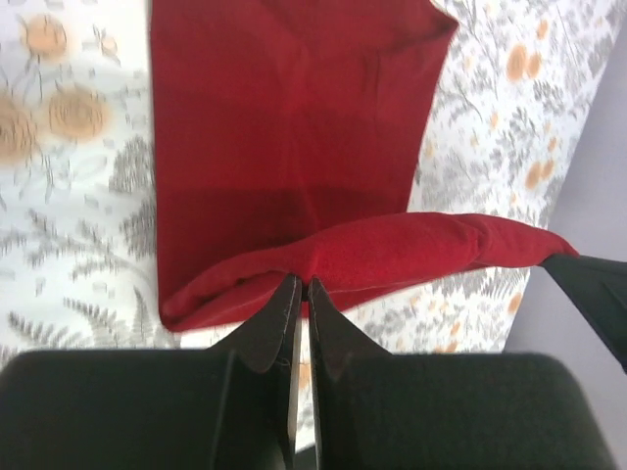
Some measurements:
Report the depth value at the shirt at 284,107. Use cm. Digits only.
29.4
nearer the camera? the point at 172,46 or the point at 314,23
point at 172,46
Who's farther from the camera here, the point at 608,270 or the point at 480,53?
point at 480,53
I need the actual distance from the shirt at 284,107 to the point at 128,139, not the on-screen one. Use cm. Digits only.
11.7
